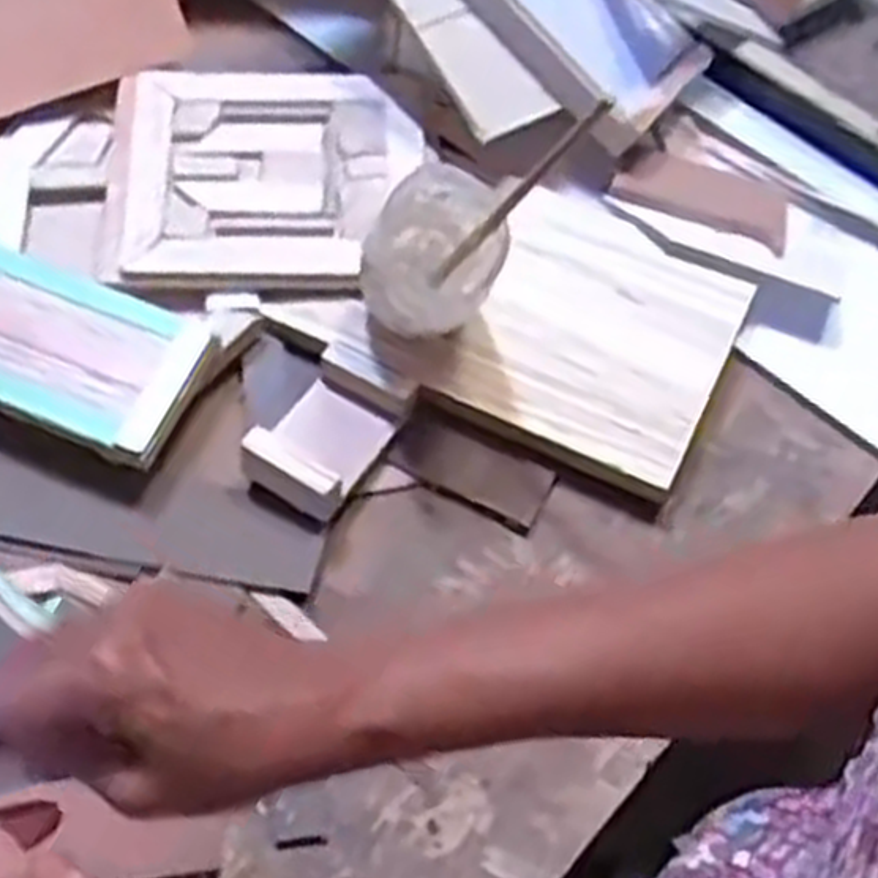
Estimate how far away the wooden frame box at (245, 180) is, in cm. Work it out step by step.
Opposite edges: (112, 158), (426, 158)
Real span ≈ 17.2 cm
Span in the image = 426 − 112 = 314 px
Focal length ≈ 1240 px
Distance from the camera = focal length × real span / span in the image = 1240 × 17.2 / 314 = 67.9 cm
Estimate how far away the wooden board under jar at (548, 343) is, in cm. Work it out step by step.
Opposite edges: (386, 337), (674, 481)
Real span ≈ 17.0 cm
Span in the image = √((674 − 386)² + (481 − 337)²) = 322 px
Distance from the camera = focal length × real span / span in the image = 1240 × 17.0 / 322 = 65.5 cm
